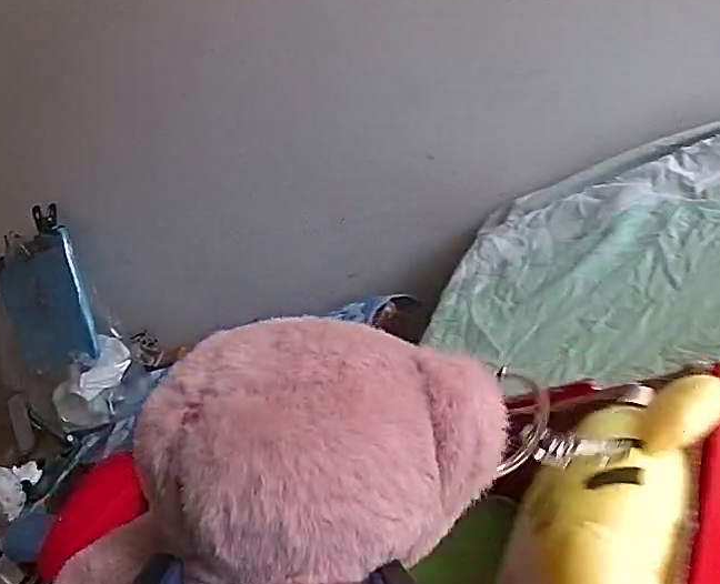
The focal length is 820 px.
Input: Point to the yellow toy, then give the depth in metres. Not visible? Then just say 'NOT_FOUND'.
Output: (x=595, y=539), 0.21 m
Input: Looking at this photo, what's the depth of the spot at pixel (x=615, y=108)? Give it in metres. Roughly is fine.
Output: Approximately 0.70 m
